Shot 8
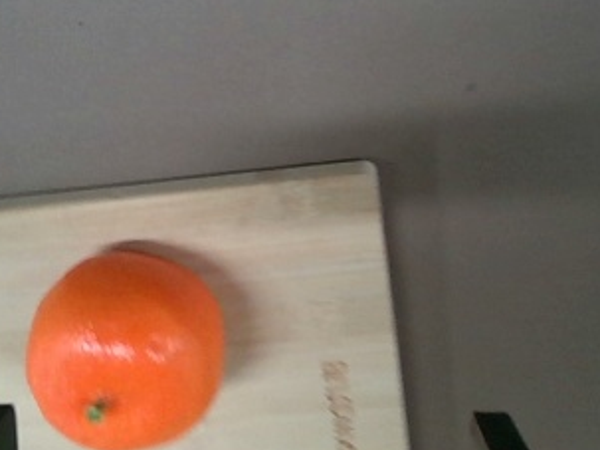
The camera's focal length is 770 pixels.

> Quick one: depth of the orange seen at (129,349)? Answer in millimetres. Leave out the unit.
274
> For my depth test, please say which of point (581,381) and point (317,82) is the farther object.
point (581,381)
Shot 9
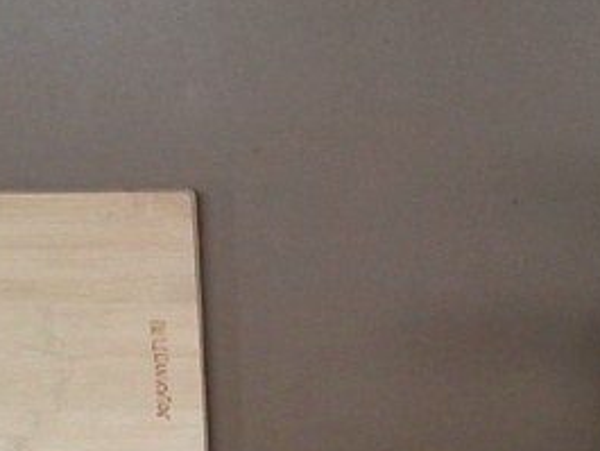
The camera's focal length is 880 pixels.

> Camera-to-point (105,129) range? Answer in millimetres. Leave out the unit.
567
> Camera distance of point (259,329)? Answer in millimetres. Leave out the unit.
583
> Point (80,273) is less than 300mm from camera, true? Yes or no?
no
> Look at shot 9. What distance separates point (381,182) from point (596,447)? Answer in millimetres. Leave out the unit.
232
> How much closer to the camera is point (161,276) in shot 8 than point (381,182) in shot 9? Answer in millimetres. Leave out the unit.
271
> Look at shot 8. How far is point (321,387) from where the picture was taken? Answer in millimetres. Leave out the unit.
339
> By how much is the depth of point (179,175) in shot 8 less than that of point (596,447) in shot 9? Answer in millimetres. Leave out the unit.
268
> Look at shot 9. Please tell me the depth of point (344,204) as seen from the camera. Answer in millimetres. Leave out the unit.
566
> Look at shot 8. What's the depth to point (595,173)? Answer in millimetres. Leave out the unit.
303
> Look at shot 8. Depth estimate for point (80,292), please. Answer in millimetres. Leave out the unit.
279
